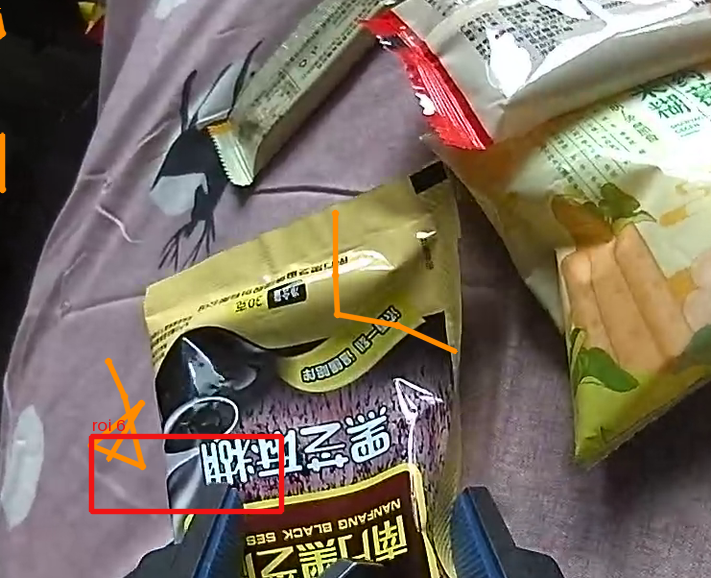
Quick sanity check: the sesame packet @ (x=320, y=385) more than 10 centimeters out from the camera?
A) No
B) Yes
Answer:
B
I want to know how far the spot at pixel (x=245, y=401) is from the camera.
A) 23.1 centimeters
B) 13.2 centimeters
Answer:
B
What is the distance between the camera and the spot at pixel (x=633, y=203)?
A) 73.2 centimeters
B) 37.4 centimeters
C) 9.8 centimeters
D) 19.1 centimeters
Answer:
C
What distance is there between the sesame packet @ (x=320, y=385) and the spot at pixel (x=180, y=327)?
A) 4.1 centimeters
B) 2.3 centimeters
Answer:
A
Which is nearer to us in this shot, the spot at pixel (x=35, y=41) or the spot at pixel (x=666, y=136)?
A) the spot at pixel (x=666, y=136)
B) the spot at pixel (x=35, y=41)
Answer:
A
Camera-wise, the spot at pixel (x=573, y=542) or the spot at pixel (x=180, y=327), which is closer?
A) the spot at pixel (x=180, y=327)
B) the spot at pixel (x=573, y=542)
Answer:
B
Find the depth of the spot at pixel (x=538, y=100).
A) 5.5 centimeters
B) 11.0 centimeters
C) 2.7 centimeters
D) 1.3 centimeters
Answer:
B
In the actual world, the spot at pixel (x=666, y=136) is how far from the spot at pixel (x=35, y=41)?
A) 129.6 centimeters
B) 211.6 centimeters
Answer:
A
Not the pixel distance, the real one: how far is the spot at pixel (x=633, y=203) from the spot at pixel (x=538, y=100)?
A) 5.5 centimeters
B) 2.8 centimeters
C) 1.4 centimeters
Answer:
B
